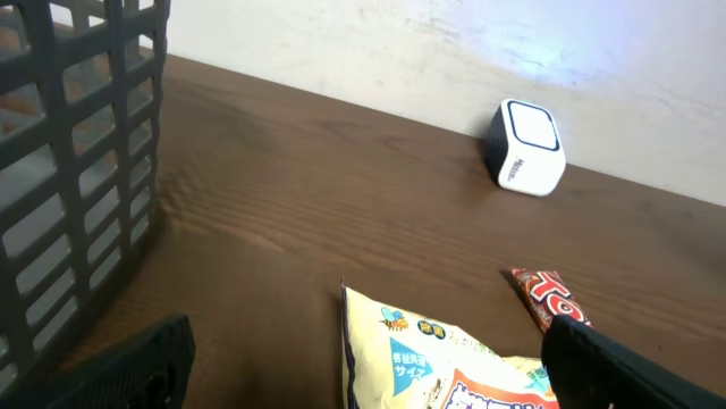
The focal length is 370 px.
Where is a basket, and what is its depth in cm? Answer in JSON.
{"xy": [68, 159], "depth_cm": 13.9}
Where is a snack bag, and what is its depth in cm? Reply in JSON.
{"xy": [441, 364], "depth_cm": 20.5}
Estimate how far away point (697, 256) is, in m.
0.503
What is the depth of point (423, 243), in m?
0.367
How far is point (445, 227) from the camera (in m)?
0.397
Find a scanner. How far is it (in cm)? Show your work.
Position in the image: (530, 147)
Edges: (483, 137), (565, 158)
Span in pixels = √((565 − 483)² + (158 − 137)²) = 85 px
Physical span ≈ 11.9 cm
Depth = focal length × physical span / span in pixels = 370 × 11.9 / 85 = 51.8 cm
